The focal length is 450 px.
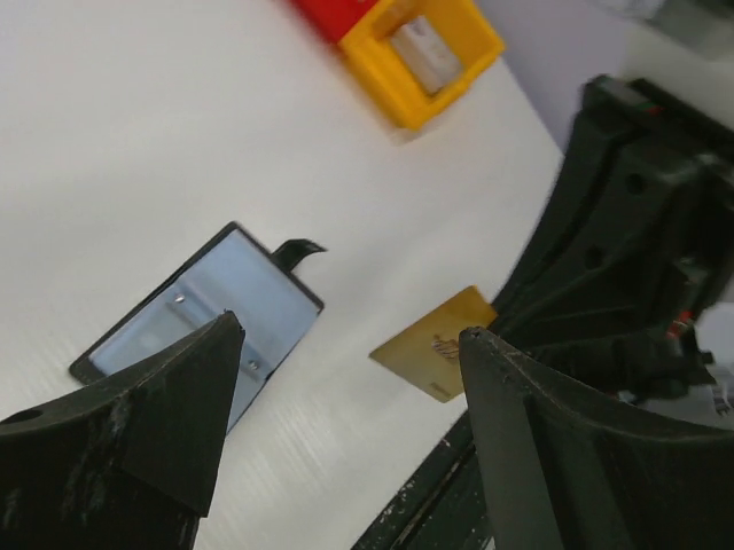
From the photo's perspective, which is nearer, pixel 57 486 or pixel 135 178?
pixel 57 486

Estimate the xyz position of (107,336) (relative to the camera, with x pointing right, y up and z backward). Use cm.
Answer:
(-16.9, -3.6, -28.7)

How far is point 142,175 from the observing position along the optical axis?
0.334 meters

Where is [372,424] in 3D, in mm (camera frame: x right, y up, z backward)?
(2, -120, -372)

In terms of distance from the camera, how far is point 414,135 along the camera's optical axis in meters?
0.521

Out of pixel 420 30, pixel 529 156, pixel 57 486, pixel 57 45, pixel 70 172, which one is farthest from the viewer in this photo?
pixel 529 156

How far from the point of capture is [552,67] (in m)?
0.680

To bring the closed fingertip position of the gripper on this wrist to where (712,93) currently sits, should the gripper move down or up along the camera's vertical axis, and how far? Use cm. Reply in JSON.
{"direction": "up", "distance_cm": 7.8}

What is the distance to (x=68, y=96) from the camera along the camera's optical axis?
0.322 m

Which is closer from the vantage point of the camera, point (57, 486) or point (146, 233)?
point (57, 486)

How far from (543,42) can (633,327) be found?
0.623 m

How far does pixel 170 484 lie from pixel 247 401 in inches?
8.96

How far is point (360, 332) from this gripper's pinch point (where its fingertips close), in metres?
0.247

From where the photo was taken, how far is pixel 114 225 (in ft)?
1.023

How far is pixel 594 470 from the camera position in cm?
6.1

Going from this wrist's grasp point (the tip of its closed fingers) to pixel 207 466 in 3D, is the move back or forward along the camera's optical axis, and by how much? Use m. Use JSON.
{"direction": "back", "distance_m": 0.032}

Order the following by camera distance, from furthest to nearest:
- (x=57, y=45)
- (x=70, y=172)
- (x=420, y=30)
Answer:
1. (x=420, y=30)
2. (x=57, y=45)
3. (x=70, y=172)

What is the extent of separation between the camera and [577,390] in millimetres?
88

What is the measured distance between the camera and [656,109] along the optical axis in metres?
0.154

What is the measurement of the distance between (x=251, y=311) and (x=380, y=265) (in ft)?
0.459

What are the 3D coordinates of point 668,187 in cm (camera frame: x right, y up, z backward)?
(9.2, 2.9, -13.7)

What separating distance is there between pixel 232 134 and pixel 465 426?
0.342m

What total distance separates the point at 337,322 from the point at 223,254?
110mm

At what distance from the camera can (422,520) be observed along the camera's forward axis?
1.223ft

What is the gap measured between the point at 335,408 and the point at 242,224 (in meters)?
0.167

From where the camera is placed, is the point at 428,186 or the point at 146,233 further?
the point at 428,186

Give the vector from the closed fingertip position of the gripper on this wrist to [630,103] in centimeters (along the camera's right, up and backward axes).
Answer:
(9.8, 8.1, -0.7)
